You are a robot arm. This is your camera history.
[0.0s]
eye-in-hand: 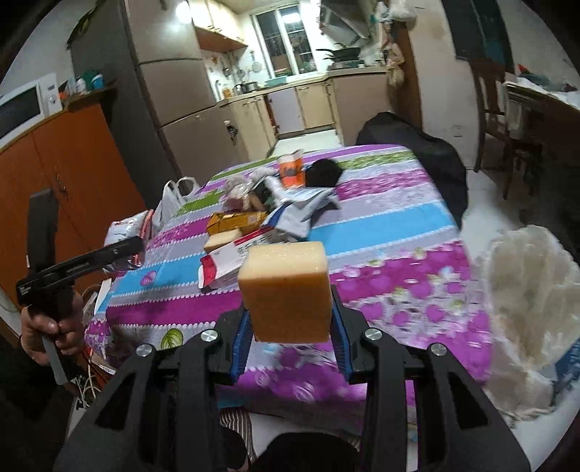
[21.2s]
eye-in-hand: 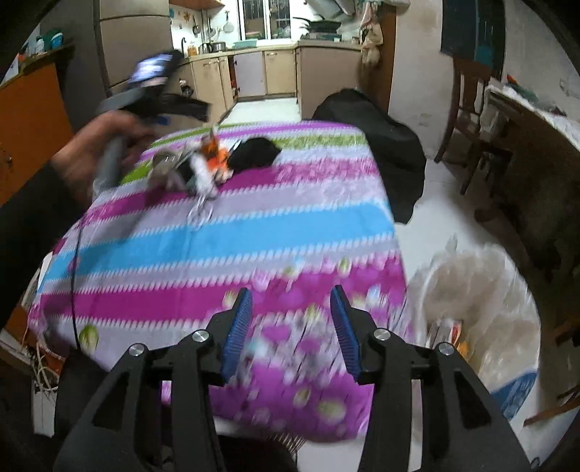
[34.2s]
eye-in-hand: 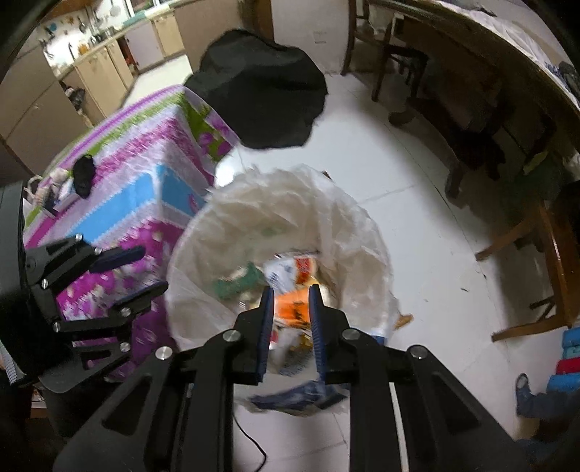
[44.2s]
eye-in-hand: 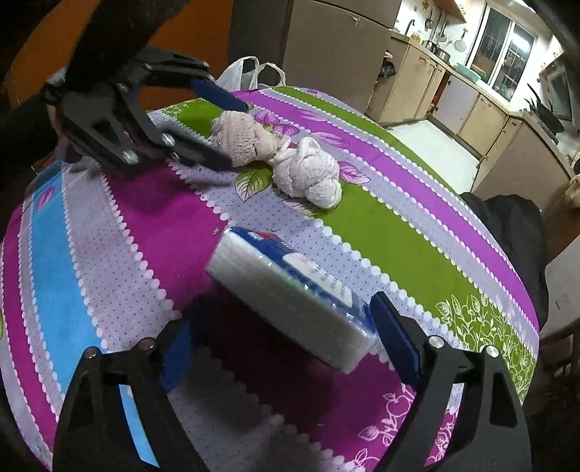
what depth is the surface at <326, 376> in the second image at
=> Approx. 0.5 ft.
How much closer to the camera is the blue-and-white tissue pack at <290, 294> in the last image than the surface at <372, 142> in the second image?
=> 3.0 ft.
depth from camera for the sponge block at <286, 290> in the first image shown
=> Approx. 0.3 ft.
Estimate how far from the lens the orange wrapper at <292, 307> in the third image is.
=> Approx. 1.0 ft.
